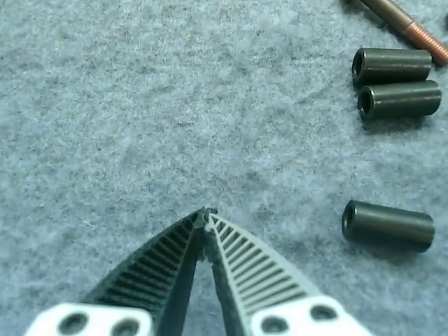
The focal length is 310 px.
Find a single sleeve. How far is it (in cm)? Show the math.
Pixel: (386, 225)
Edges: (384, 245), (391, 207)
Span in pixels = √((391 - 384)² + (245 - 207)²) = 39 px
True span ≈ 1.7 cm
Depth = focal length · true span / span in pixels = 310 · 1.7 / 39 = 13.5 cm
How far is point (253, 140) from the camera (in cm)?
16.8
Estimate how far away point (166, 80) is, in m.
0.181
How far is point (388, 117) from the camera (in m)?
0.161
